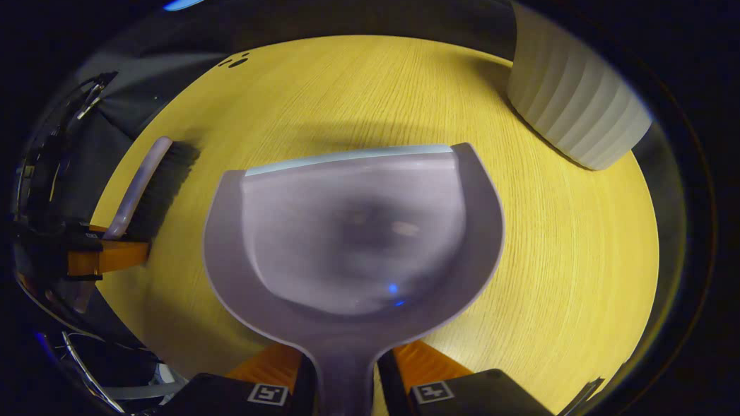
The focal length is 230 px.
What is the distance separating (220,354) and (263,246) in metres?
0.116

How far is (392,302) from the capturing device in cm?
14.0

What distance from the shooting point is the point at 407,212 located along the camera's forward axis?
162 mm

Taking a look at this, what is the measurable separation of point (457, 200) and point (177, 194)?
0.277 metres

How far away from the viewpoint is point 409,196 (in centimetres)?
16.5

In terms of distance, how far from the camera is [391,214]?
0.162 meters

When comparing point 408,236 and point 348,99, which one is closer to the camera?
point 408,236

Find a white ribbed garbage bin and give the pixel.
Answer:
(573, 110)

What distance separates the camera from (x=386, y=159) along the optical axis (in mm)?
170

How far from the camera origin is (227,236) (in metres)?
0.141

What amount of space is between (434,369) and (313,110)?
0.838ft

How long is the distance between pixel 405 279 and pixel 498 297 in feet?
0.248

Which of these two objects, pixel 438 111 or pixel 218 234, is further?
pixel 438 111

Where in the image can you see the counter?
(562, 276)

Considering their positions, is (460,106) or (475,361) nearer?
(475,361)

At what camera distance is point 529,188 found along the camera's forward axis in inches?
6.72

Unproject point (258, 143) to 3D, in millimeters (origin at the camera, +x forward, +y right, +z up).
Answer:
(198, -108, 76)

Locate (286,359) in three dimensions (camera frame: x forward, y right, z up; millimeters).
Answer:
(84, -40, -86)

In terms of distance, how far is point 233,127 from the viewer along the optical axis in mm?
215

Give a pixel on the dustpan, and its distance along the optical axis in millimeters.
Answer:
(354, 234), 158 millimeters
